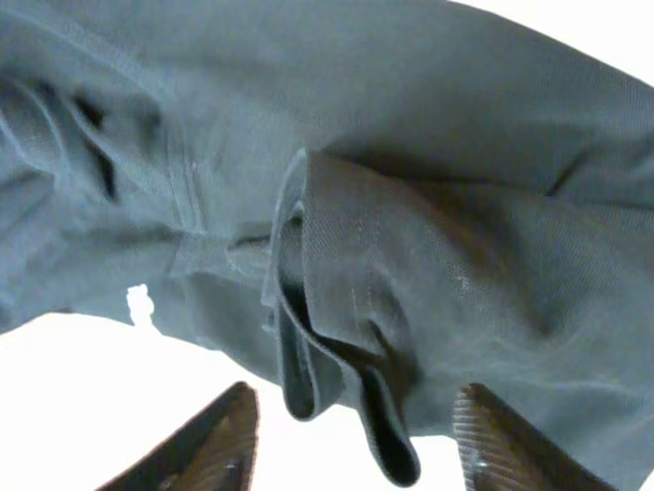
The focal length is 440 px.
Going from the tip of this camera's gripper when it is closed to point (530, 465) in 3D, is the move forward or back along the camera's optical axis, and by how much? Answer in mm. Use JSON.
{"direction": "back", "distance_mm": 37}

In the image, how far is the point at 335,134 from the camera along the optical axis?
0.169 meters

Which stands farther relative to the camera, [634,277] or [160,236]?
[160,236]

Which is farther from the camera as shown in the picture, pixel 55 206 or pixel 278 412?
pixel 278 412

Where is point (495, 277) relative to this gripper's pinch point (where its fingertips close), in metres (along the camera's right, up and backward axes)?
(0.041, 0.025, -0.027)

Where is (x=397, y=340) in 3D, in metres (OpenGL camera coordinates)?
(0.026, -0.035, -0.160)

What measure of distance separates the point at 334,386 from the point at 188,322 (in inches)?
3.66

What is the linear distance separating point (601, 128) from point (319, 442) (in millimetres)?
206

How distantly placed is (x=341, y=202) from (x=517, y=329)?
6.2 centimetres

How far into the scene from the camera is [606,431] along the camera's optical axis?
0.501 ft

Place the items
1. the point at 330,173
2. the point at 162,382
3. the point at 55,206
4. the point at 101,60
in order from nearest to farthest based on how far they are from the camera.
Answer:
the point at 330,173, the point at 101,60, the point at 55,206, the point at 162,382

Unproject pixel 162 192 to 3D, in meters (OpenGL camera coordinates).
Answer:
(-0.065, 0.021, -0.179)

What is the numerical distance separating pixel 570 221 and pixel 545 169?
0.040m

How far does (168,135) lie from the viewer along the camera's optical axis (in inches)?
7.01

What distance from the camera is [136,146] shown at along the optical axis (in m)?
0.175

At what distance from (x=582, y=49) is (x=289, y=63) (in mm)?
108

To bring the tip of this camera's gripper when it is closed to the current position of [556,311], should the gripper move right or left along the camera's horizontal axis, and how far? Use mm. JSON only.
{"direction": "right", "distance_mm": 63}

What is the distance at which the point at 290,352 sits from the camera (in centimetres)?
17.4

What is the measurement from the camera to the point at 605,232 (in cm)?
12.7

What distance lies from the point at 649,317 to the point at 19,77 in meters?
0.243

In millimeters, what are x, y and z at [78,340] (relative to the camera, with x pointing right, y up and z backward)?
(-153, -58, -282)

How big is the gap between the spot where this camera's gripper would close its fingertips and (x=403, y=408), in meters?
0.099

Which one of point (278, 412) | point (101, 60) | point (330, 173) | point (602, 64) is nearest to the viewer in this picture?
point (330, 173)

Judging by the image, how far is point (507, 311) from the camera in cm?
12.1

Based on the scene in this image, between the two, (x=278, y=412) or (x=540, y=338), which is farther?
(x=278, y=412)

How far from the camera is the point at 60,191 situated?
19.3 centimetres

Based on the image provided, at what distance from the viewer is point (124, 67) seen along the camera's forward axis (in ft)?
0.587
